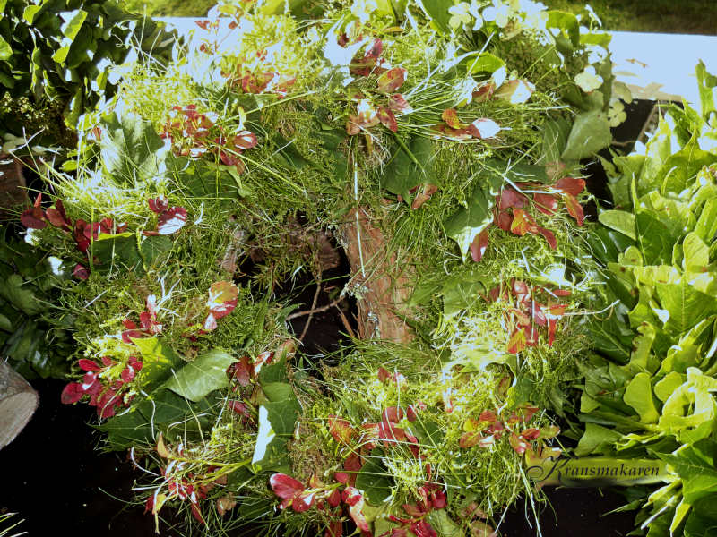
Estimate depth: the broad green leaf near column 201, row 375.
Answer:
Approx. 82 centimetres
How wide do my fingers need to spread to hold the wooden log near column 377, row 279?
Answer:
Approx. 6 centimetres
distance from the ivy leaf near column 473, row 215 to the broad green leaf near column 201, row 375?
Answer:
Approx. 28 centimetres
